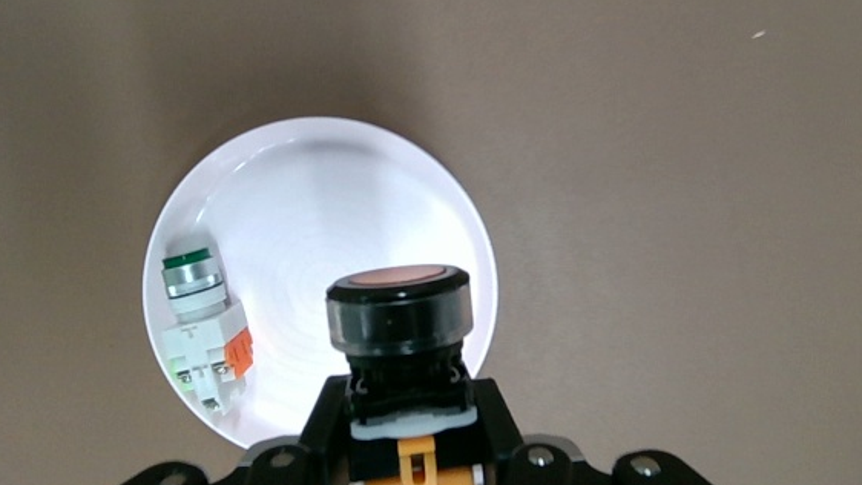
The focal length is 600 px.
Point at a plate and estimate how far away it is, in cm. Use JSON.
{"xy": [344, 206], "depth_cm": 31.8}
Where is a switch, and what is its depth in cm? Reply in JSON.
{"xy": [398, 309], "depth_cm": 12.9}
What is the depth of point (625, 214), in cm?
33.3
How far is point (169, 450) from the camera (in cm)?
32.8
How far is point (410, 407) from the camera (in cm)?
13.0
